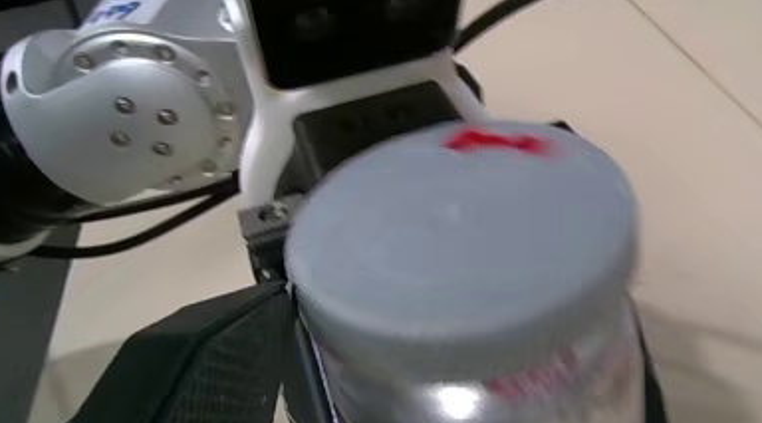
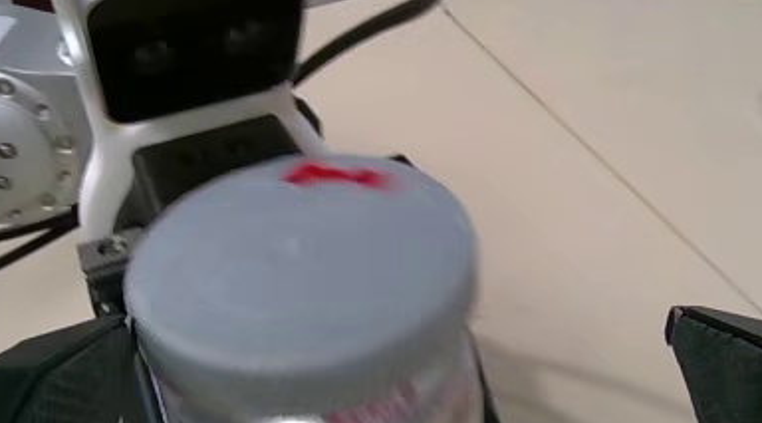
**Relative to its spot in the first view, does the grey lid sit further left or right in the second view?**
left

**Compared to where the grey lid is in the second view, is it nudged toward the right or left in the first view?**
right

